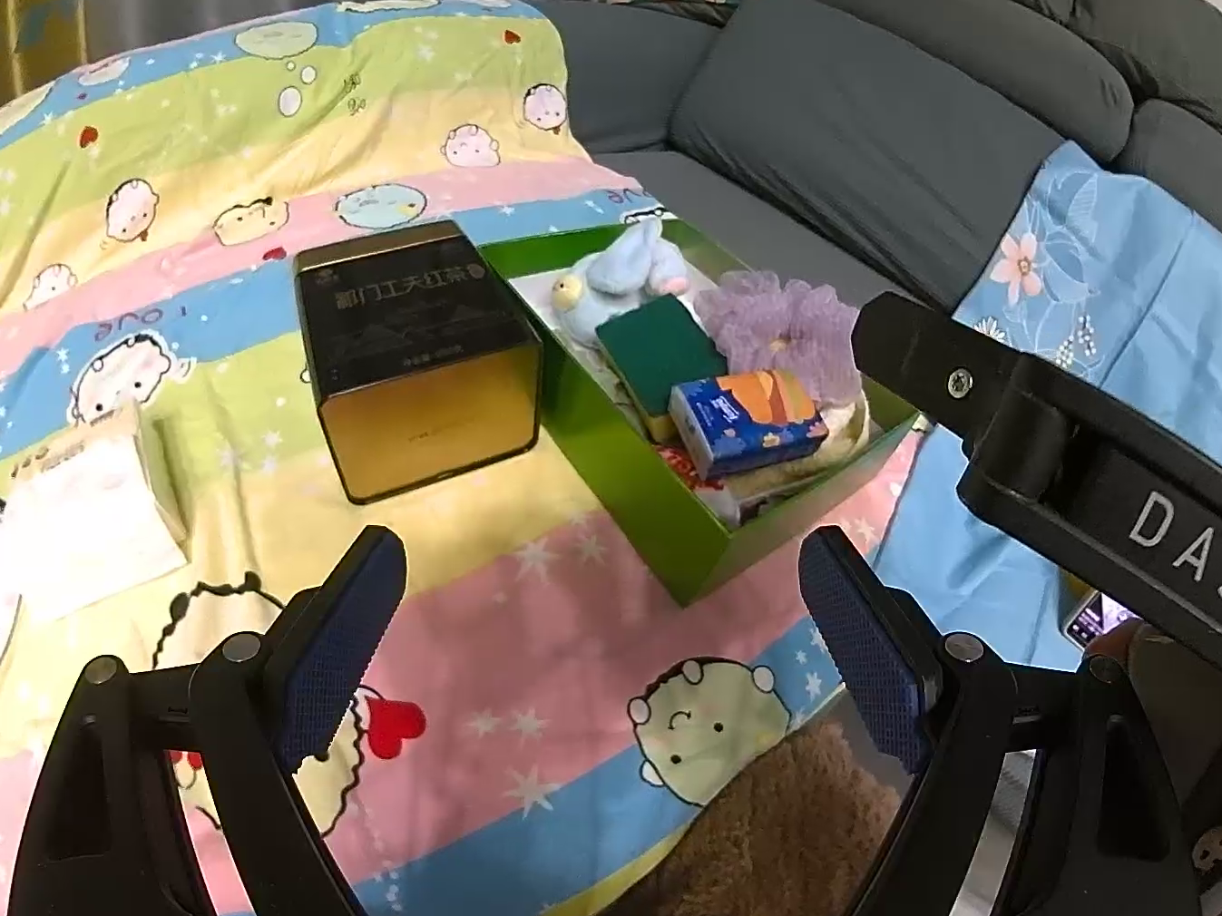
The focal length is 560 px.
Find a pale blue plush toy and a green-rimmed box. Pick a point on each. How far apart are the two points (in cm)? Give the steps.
Pale blue plush toy: pixel (642, 267), depth ≈ 37.5 cm
Green-rimmed box: pixel (672, 529), depth ≈ 26.6 cm
Gap across the image ≈ 15.0 cm
Depth gap = 37.5 − 26.6 = 10.9 cm
Total distance = √(gap across the image² + depth gap²) = √(15.0² + 10.9²) = 18.5 cm
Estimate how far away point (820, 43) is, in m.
0.710
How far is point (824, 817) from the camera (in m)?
0.184
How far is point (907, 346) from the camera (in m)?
0.094
